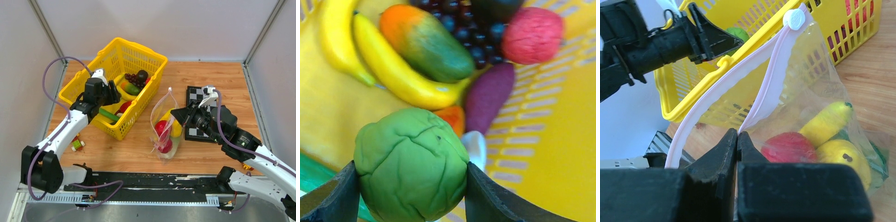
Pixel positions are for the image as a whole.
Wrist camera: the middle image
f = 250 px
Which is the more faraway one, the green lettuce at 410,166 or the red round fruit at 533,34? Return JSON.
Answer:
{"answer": "red round fruit"}
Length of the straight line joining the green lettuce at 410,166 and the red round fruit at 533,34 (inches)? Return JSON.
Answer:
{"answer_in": 9.3}
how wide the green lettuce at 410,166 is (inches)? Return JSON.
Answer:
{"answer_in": 2.3}
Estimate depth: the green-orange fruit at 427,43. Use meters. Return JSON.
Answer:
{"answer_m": 0.268}
